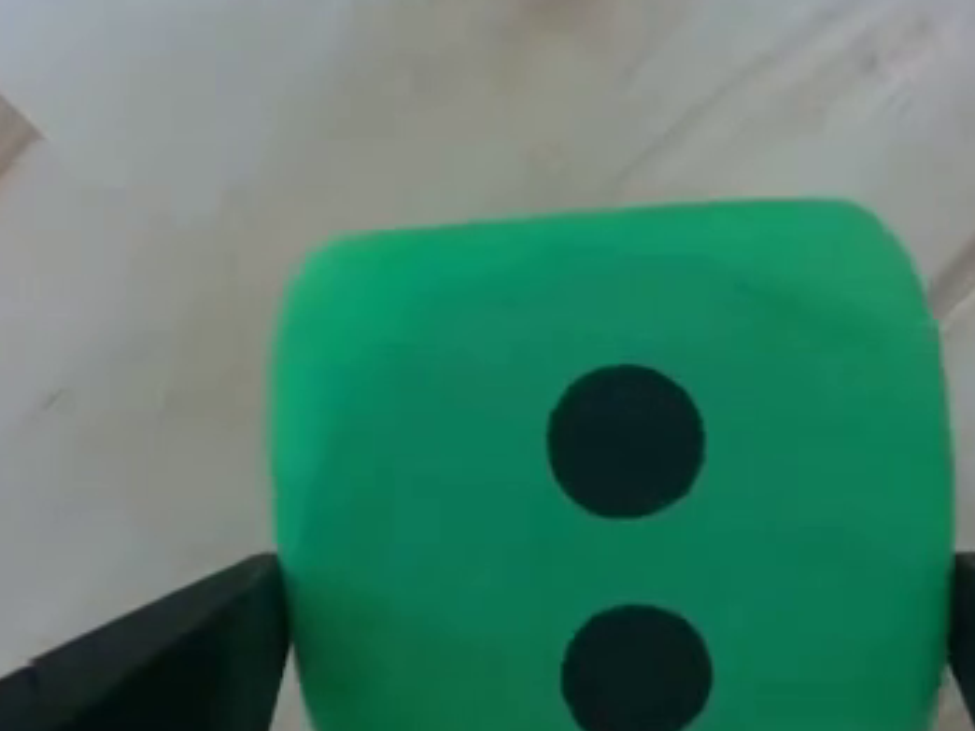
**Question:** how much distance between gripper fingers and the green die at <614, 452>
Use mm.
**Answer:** About 20 millimetres.

